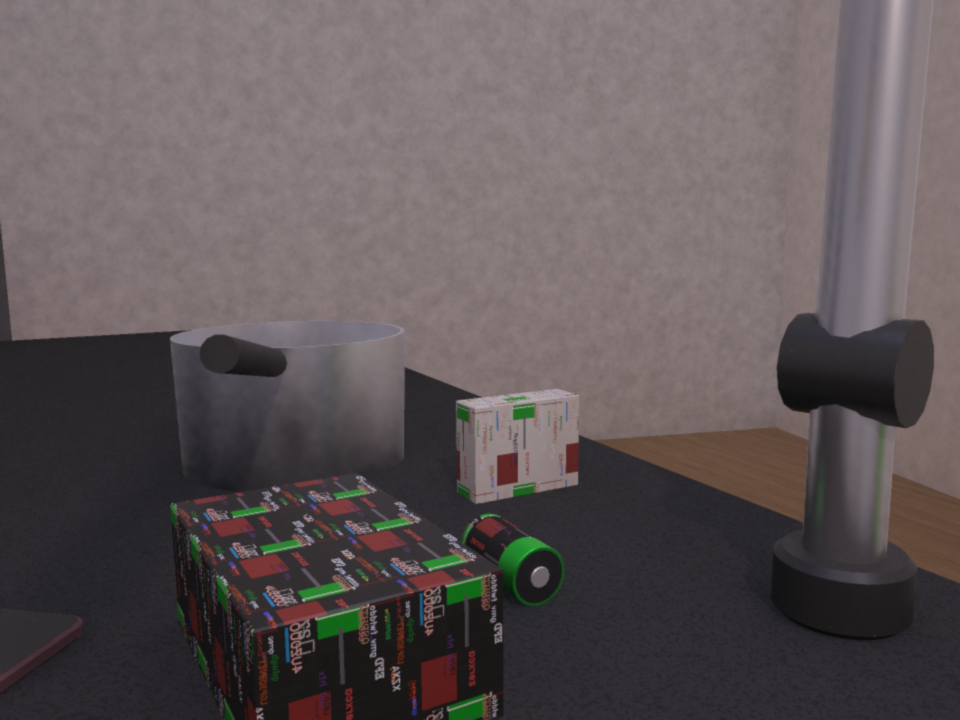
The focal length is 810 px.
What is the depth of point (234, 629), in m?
0.303
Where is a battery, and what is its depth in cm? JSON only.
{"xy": [517, 558], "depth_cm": 43.2}
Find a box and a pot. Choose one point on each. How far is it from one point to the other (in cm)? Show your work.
Box: at (516, 444), depth ≈ 61.4 cm
Pot: at (291, 407), depth ≈ 62.7 cm
Gap across the image ≈ 17.6 cm
Depth gap = 62.7 - 61.4 = 1.3 cm
Distance = √(gap across the image² + depth gap²) = √(17.6² + 1.3²) = 17.6 cm
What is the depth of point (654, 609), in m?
0.433
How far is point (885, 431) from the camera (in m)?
0.395
